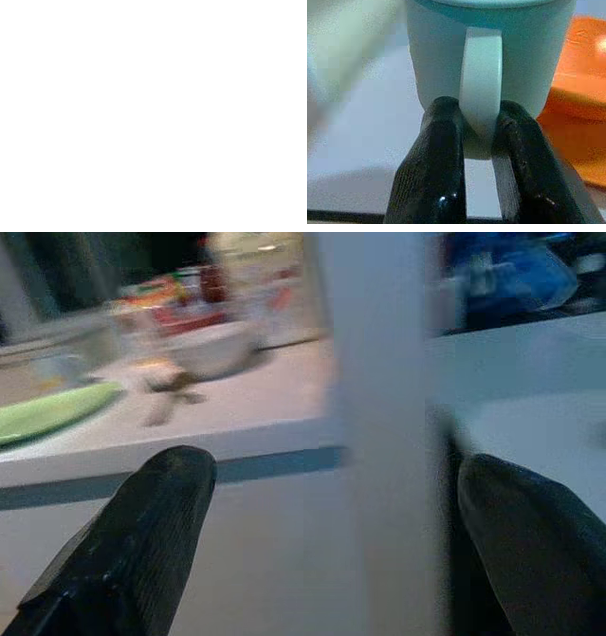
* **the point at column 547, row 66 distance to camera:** 0.120 m
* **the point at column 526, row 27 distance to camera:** 0.095 m
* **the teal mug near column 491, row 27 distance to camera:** 0.093 m
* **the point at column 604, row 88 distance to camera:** 0.319 m
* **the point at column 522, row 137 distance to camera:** 0.070 m
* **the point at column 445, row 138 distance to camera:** 0.069 m
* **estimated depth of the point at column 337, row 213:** 0.237 m
